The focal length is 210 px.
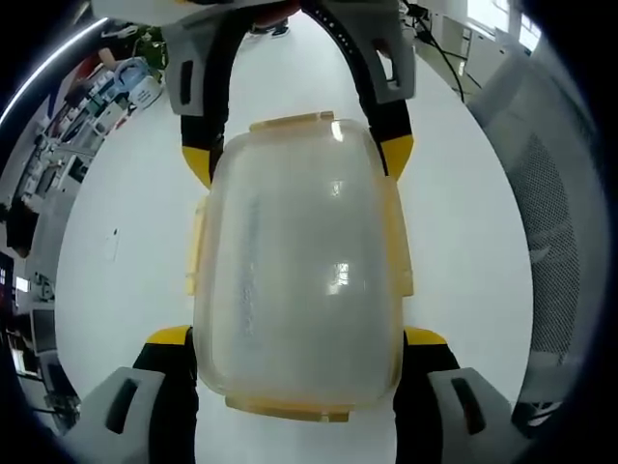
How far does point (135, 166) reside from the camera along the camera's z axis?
0.960 ft

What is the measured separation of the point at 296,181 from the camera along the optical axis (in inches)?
4.24

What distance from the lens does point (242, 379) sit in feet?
0.25

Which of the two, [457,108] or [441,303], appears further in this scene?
[457,108]

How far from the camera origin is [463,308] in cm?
12.7

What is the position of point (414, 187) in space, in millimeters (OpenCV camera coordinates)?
(106, -45, 173)

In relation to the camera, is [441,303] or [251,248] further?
[441,303]

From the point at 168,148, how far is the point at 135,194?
0.326ft

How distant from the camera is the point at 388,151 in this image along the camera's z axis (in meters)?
0.10

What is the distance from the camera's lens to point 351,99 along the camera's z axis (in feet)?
0.76

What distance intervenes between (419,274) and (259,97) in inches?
12.91

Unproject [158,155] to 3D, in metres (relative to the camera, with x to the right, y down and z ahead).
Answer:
(-0.262, -0.141, 0.278)

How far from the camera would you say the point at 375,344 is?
76 mm

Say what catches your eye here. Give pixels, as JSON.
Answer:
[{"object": "white round table", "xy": [116, 232]}, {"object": "mesh chair", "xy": [550, 242]}]

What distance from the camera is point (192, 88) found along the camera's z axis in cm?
7.4

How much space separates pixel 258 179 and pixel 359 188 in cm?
5.6

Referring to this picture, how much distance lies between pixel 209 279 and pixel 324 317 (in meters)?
0.06

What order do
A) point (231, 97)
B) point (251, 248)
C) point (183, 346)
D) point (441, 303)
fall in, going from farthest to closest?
1. point (231, 97)
2. point (441, 303)
3. point (251, 248)
4. point (183, 346)
